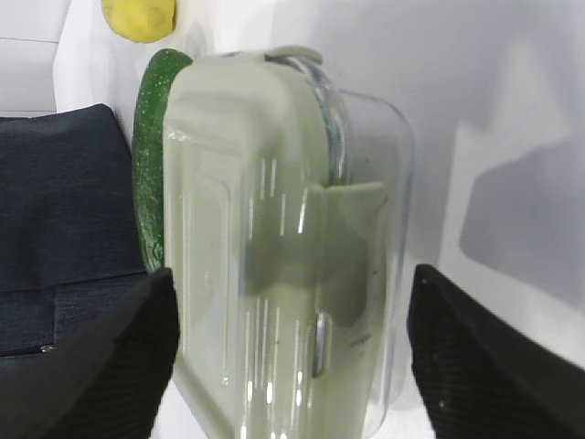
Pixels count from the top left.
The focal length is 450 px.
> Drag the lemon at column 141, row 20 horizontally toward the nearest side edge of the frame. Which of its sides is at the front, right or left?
left
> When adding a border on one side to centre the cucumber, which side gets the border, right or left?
left
